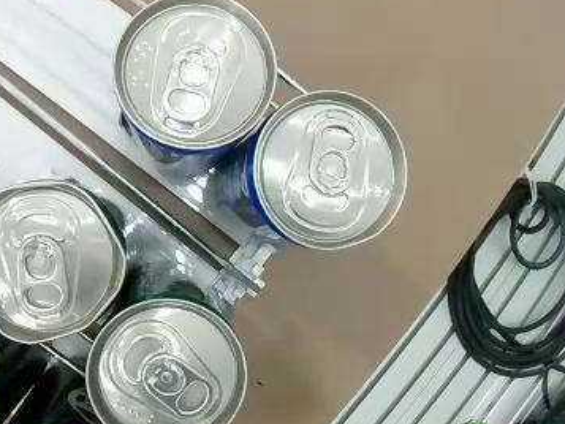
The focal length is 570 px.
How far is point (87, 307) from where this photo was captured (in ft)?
0.539

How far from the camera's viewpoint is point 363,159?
7.30 inches

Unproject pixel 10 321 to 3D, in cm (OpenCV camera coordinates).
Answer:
(-8.4, 3.3, 16.0)

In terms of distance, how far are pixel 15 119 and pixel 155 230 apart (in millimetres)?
101

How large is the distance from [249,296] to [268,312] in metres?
0.015

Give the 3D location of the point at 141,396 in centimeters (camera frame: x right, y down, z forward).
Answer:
(-4.4, 5.7, 16.8)

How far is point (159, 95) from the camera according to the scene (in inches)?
6.81

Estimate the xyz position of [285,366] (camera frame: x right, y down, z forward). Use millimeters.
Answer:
(3, 90, 325)

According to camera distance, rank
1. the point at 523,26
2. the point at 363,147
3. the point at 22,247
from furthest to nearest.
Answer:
the point at 523,26, the point at 363,147, the point at 22,247

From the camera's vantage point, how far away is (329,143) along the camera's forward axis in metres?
0.184

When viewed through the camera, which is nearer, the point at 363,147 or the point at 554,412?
the point at 363,147

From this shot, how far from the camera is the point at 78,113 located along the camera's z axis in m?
0.296

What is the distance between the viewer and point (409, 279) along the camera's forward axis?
0.340 m

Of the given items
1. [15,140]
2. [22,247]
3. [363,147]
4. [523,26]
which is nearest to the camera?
[22,247]

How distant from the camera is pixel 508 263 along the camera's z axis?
511 mm

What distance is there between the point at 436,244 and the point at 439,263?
0.47 inches

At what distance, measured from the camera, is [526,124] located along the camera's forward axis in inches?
14.10

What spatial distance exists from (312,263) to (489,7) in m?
0.210

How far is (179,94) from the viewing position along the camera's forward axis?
0.174 meters

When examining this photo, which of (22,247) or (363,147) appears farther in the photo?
(363,147)

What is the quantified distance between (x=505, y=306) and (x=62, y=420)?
432 mm

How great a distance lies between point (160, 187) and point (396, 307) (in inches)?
6.15

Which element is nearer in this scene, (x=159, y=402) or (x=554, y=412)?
(x=159, y=402)
